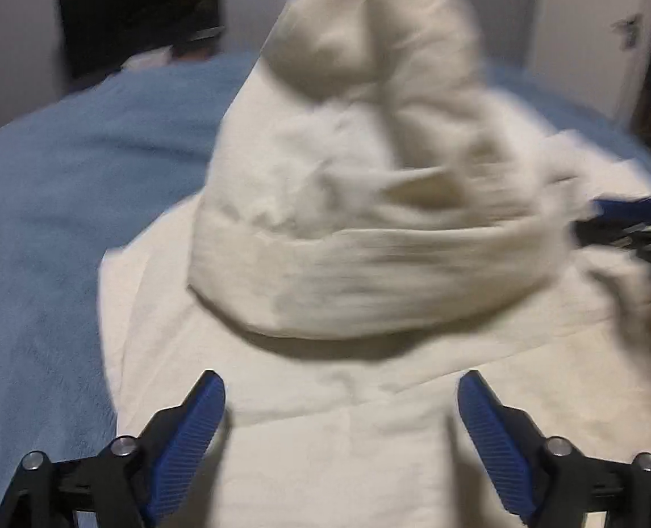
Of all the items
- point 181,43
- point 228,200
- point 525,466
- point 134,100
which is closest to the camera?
point 525,466

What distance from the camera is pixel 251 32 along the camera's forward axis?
4.339 ft

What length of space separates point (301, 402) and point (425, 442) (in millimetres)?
51

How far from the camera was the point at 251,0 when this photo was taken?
121.0 centimetres

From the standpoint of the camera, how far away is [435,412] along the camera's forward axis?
0.404 ft

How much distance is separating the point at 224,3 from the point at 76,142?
124.9cm

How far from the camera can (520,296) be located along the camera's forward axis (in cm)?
15.5

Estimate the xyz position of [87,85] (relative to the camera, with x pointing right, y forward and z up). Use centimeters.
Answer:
(-107.4, 114.8, 81.6)

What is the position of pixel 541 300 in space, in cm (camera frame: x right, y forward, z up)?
(11.2, 15.6, -1.8)

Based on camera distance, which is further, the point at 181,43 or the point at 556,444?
the point at 181,43

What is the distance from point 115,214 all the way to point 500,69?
73.9cm

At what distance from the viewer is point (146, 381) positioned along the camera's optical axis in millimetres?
154

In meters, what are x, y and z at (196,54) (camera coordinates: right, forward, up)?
(-0.571, 1.260, 0.924)

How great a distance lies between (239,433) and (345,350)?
0.188 feet

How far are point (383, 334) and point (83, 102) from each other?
77.2 centimetres

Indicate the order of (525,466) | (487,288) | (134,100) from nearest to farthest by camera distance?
(525,466), (487,288), (134,100)

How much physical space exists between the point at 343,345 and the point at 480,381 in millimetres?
65

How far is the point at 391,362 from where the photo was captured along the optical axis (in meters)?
0.14

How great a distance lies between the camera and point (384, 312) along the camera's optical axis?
0.14 meters

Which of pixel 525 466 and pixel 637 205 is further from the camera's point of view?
pixel 637 205

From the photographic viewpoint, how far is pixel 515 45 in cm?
179.0

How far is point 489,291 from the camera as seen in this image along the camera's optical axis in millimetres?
142

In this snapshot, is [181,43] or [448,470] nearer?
[448,470]
